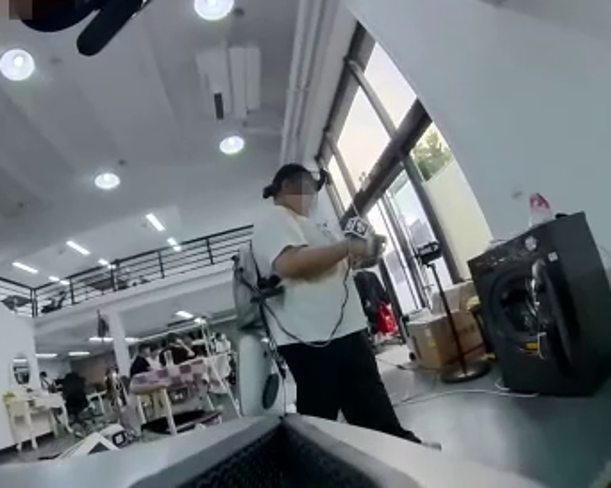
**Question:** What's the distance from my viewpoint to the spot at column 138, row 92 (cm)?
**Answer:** 438

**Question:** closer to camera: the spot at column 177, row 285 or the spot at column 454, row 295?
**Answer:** spot at column 454, row 295

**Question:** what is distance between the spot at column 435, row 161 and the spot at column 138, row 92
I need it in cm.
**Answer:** 522

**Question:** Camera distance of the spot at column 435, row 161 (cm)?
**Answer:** 307

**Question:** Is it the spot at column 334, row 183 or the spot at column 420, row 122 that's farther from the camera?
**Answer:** spot at column 334, row 183

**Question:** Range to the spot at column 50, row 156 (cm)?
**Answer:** 451

